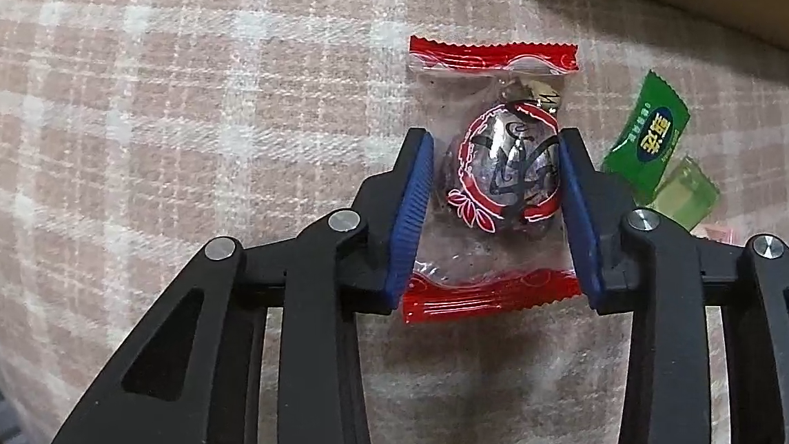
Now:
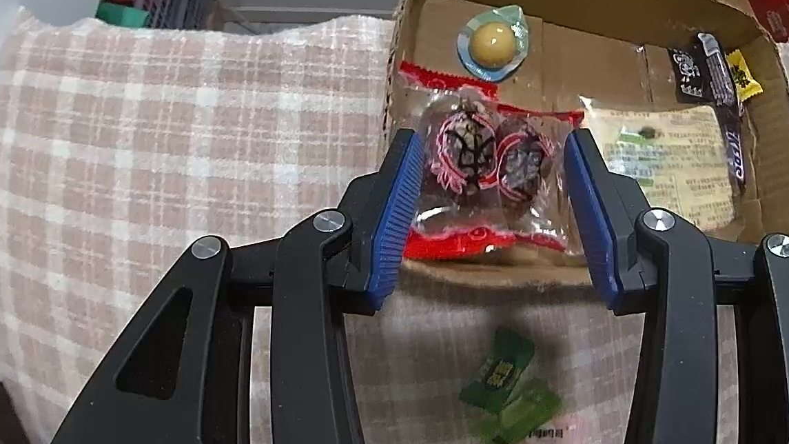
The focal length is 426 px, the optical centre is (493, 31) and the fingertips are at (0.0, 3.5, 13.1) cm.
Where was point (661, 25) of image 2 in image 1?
out of view
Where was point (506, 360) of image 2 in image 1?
[662, 112]
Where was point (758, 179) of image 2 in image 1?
out of view
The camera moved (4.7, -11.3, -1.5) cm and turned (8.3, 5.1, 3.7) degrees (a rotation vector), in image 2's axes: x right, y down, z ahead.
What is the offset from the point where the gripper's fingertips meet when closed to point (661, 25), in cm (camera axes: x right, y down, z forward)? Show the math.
In image 1: out of view, so can't triangulate
Depth by eye ≈ 27.9 cm
Right of the camera ≈ 11.7 cm
Down from the camera ≈ -0.4 cm
Offset = (right, down, depth) − fingertips = (11.7, -0.4, 27.9) − (0.0, 3.5, 13.1) = (11.7, -3.9, 14.8) cm
Between the fingers? no
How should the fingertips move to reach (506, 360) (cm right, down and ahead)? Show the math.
In image 1: (662, 112)
Lens distortion: too large to triangulate
Depth by eye ≈ 16.4 cm
Right of the camera ≈ 0.6 cm
Down from the camera ≈ 16.3 cm
Offset = (right, down, depth) − fingertips = (0.6, 16.3, 16.4) − (0.0, 3.5, 13.1) = (0.6, 12.8, 3.3) cm
Between the fingers? no
